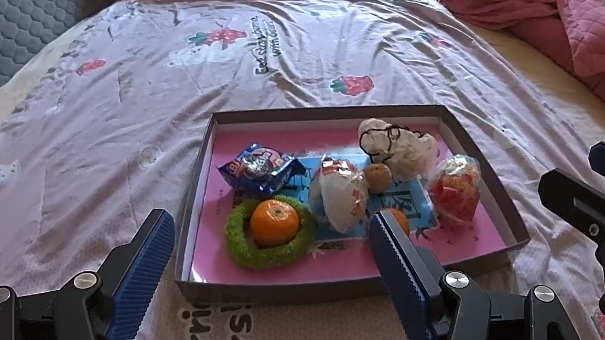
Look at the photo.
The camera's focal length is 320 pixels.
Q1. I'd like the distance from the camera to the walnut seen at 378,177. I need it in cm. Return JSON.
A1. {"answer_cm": 29.3}

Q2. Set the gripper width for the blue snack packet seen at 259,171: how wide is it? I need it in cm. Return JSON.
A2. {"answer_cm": 6.3}

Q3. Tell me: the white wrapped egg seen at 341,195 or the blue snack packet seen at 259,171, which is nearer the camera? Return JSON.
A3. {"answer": "white wrapped egg"}

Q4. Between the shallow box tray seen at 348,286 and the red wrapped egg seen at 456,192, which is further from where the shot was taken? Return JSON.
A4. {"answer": "red wrapped egg"}

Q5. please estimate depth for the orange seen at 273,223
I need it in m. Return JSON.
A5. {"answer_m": 0.251}

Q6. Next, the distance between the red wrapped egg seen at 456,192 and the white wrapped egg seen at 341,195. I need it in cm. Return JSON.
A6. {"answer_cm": 10.7}

